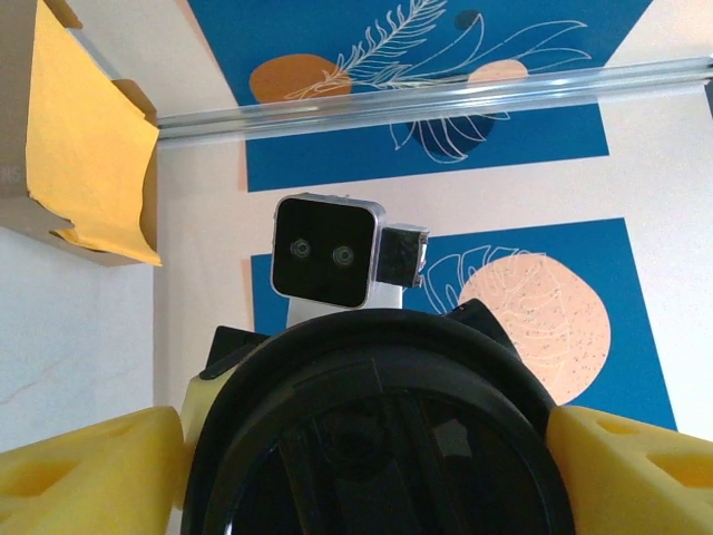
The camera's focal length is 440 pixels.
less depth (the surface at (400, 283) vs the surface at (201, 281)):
The surface at (400, 283)
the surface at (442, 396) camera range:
8 centimetres
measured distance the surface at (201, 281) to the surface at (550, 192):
59 centimetres
